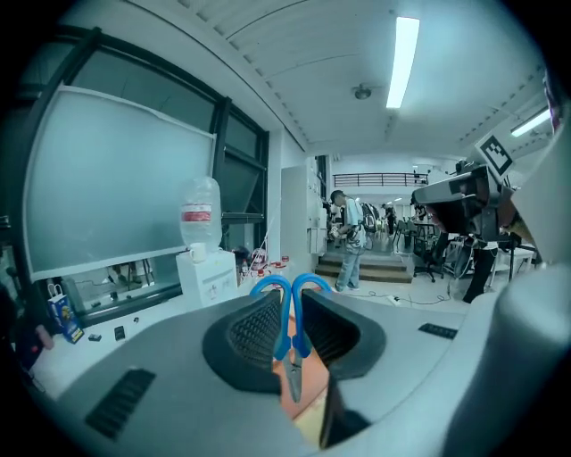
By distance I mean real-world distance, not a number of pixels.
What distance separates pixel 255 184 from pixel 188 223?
5.053 ft

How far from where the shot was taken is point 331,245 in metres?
3.65

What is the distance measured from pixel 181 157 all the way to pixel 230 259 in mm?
1033

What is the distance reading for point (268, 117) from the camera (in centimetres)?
166.5

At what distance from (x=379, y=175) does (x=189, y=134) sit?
22.671 ft

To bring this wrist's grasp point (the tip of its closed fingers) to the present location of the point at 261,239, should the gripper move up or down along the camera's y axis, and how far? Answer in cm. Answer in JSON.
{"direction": "down", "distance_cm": 15.2}

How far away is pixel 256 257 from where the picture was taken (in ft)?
5.71

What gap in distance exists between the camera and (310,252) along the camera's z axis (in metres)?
2.05

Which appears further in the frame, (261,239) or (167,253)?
(261,239)

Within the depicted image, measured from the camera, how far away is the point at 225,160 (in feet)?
4.67

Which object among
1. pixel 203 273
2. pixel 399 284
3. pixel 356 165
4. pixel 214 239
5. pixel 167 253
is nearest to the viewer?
pixel 203 273

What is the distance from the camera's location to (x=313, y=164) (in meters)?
3.68

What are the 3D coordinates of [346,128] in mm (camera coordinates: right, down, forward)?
(1157, -1913, 2146)

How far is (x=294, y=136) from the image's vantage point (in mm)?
2308

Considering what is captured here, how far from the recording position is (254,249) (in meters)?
2.18

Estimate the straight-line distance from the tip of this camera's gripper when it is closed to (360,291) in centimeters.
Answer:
211.4

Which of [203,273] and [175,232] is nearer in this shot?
[203,273]

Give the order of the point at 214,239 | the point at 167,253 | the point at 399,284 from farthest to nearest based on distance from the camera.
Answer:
the point at 399,284 → the point at 167,253 → the point at 214,239

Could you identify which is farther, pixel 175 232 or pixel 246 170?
pixel 246 170

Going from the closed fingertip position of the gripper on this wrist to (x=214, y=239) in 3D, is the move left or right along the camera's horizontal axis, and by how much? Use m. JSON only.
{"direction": "left", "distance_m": 0.450}

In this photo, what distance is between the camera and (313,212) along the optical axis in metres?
2.10

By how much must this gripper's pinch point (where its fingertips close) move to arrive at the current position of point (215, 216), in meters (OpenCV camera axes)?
(-0.448, -0.118, 0.668)

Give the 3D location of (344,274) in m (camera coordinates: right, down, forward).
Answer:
(0.783, 0.644, 1.686)

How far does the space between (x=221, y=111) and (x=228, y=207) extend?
1233 millimetres

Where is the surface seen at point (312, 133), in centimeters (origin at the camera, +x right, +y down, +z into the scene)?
(54.0, -194.7, 246.0)

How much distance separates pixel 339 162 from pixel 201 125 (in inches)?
242.90

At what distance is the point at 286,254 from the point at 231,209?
3.441ft
